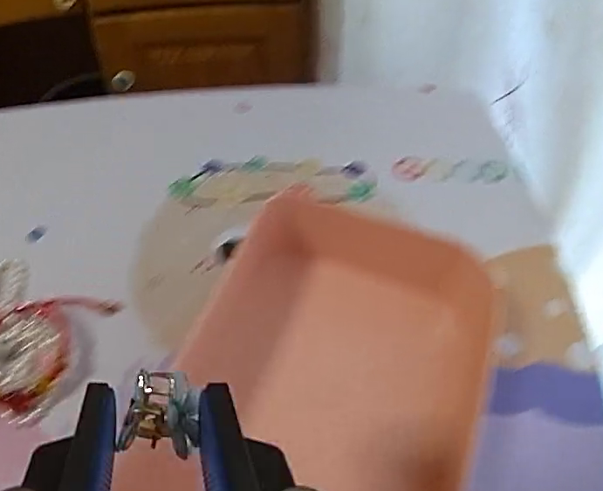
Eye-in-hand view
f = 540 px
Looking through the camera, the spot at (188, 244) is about 0.31 m away.
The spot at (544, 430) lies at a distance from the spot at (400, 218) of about 0.15 m.
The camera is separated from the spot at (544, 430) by 0.25 m.
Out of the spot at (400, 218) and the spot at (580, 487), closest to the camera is the spot at (580, 487).
